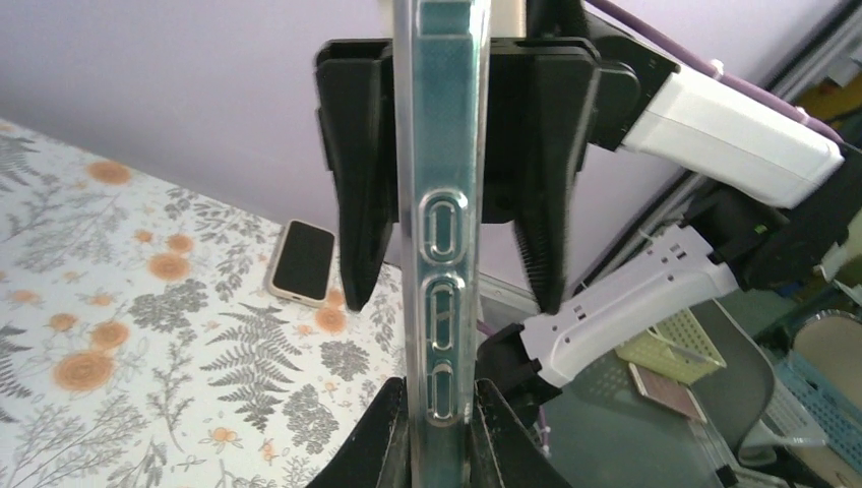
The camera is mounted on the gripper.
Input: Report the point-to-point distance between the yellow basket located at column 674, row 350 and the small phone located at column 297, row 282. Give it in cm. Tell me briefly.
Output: About 67.1 cm apart.
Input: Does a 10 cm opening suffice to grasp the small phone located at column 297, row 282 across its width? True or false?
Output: True
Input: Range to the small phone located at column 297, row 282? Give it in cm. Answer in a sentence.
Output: I'd estimate 56.6 cm.
